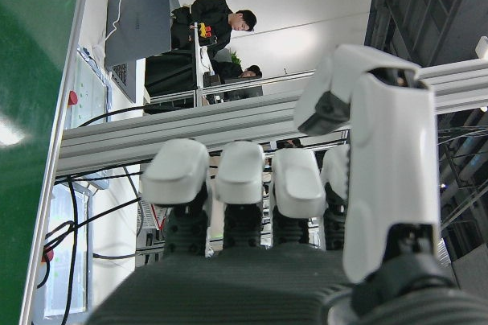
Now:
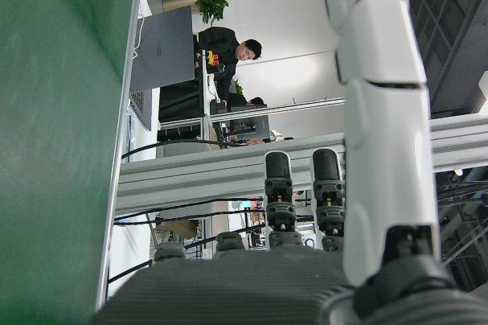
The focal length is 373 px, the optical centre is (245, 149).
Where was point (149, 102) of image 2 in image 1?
[133, 75]
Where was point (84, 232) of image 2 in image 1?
[21, 173]
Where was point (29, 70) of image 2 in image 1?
out of view
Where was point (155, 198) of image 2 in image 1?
[110, 156]
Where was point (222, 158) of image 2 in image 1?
[169, 120]
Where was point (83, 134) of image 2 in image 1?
[18, 95]
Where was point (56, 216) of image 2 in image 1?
out of view
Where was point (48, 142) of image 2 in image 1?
out of view
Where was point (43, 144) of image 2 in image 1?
out of view
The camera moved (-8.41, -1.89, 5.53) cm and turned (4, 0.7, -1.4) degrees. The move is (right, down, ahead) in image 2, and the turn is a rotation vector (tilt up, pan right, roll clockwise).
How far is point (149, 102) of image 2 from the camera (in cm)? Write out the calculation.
Match in image 1: (133, 75)
Lens distortion: small
With the camera's turn undone = (133, 75) rotated by (-4, -0.7, 1.4) degrees = (131, 99)
Parallax in x = 131 − 149 = -18 px
Pixels from centre = 131 − 245 = -114 px
Depth = (focal length × move right − pixels from centre × move ahead) / parallax = (373 × (-8.41) − (-114) × 5.53) / (-18) = (-3136.93 − (-630.42)) / (-18) = -2506.51 / (-18) = 139.3 cm
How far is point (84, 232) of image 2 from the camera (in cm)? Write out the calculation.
Match in image 1: (21, 173)
Lens distortion: small
With the camera's turn undone = (21, 173) rotated by (-4, -0.7, 1.4) degrees = (12, 194)
Parallax in x = 12 − 84 = -72 px
Pixels from centre = 12 − 245 = -233 px
Depth = (focal length × move right − pixels from centre × move ahead) / parallax = (373 × (-8.41) − (-233) × 5.53) / (-72) = (-3136.93 − (-1288.49)) / (-72) = -1848.44 / (-72) = 25.7 cm
